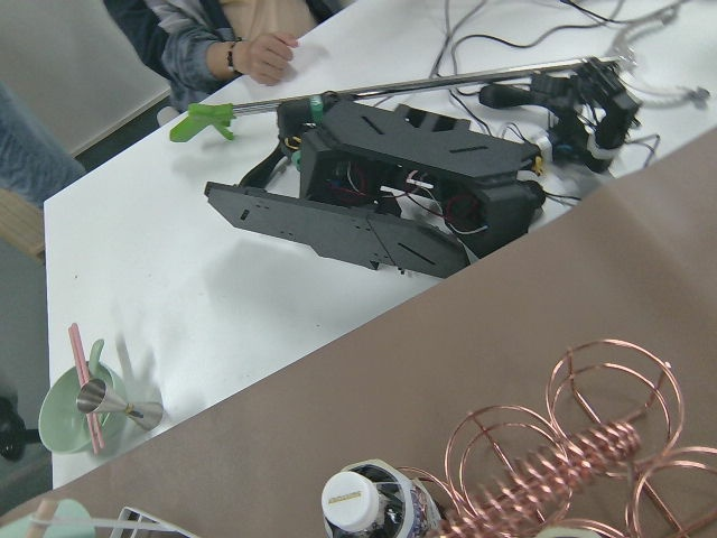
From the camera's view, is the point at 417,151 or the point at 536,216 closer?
the point at 417,151

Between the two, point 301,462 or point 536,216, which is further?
point 536,216

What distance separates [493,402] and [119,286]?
0.660 meters

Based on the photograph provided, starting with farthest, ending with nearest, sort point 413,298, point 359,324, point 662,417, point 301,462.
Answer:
point 359,324 > point 413,298 > point 301,462 > point 662,417

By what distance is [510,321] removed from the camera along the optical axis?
53.0cm

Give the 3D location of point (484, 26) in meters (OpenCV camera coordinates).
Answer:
(0.211, -0.414, 0.877)

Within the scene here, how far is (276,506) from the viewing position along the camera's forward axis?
20.54 inches

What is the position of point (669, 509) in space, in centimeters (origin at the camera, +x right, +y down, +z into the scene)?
(24.9, 19.1, 41.6)

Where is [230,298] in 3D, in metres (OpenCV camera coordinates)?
(-0.195, 0.040, 0.789)

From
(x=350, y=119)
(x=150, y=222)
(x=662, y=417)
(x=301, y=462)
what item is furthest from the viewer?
(x=150, y=222)

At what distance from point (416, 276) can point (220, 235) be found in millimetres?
347

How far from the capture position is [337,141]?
611mm

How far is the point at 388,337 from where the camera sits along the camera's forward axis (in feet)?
1.857

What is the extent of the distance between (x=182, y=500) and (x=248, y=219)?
37.7 cm

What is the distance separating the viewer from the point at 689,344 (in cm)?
46.6

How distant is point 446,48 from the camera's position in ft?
2.901

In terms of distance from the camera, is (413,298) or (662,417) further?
(413,298)

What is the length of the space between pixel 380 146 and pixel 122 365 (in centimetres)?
51.6

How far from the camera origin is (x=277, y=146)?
870 mm

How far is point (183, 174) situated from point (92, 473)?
1.781 feet

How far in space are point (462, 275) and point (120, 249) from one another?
639mm

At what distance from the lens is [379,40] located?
0.951m

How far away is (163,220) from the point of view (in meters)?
0.920
